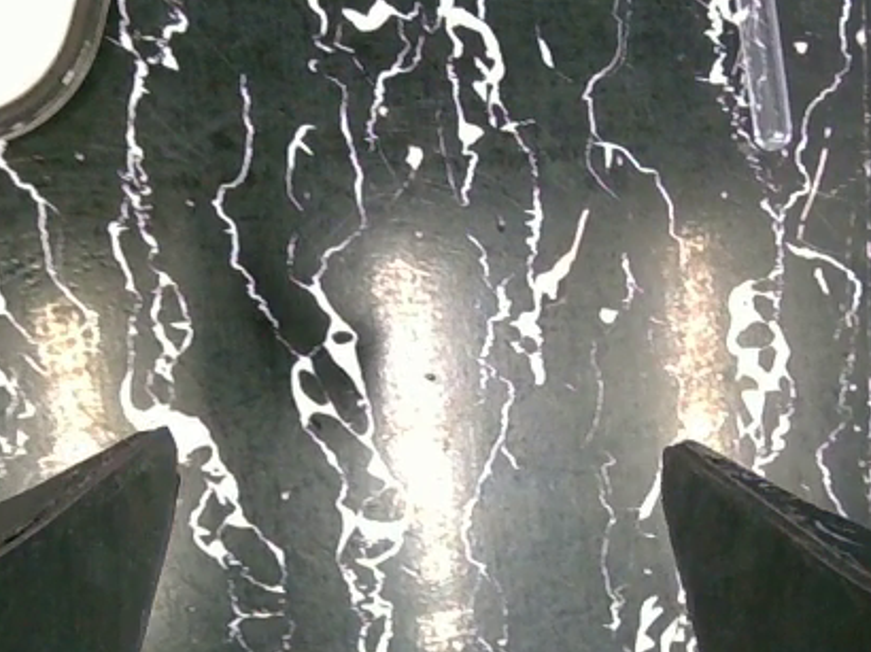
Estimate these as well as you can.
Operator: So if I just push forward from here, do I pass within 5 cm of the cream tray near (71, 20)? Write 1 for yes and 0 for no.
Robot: 0
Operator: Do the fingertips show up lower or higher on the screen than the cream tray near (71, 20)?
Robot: Lower.
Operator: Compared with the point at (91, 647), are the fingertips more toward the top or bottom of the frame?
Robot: Top.
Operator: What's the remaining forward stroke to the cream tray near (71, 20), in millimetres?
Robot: 145 mm.
